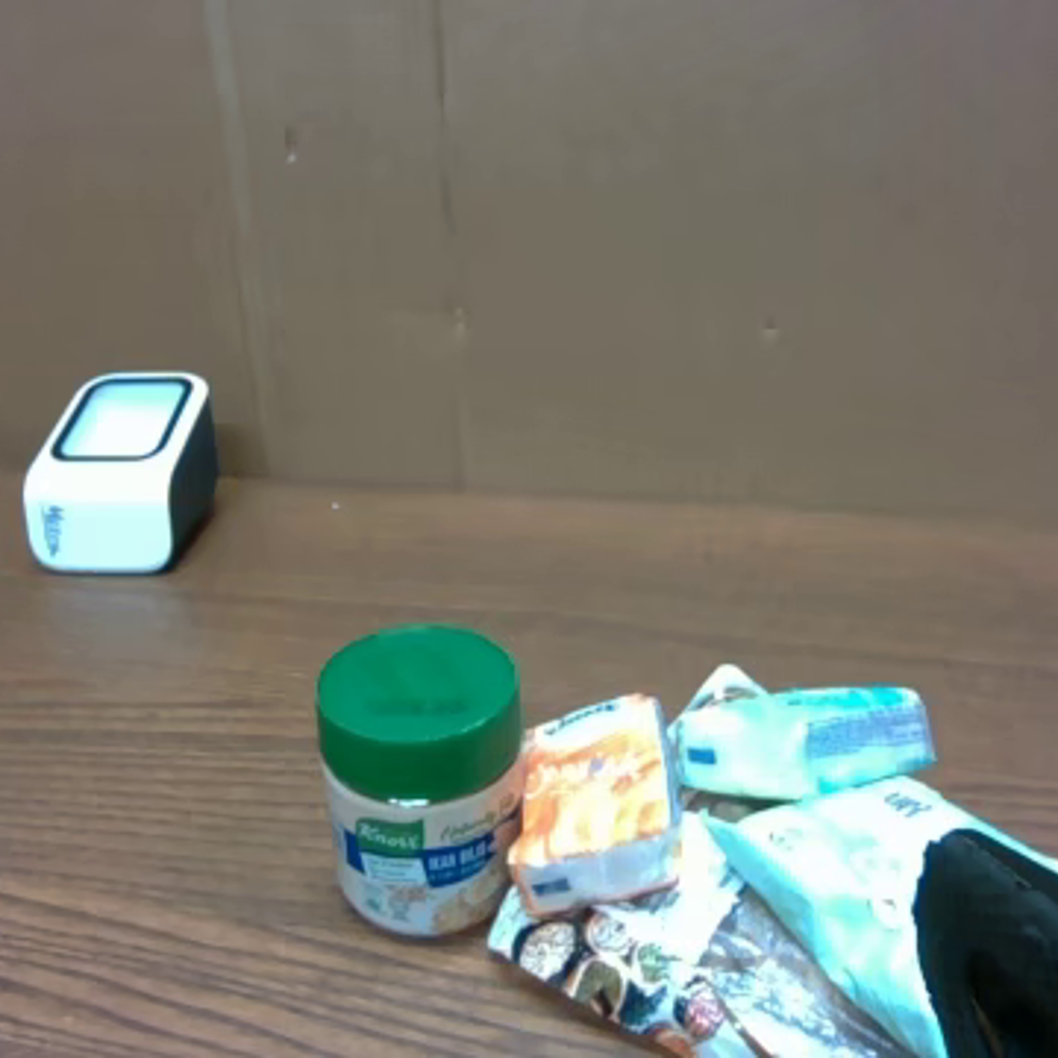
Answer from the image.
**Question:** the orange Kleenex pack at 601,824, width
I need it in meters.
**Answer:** 0.047 m

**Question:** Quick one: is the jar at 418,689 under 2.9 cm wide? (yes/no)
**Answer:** no

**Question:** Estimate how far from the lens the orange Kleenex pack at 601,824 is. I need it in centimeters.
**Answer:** 28.8 cm

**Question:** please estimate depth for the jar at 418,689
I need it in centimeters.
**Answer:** 29.9 cm

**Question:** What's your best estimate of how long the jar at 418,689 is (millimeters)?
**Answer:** 100 mm

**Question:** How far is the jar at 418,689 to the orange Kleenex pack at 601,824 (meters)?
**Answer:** 0.069 m

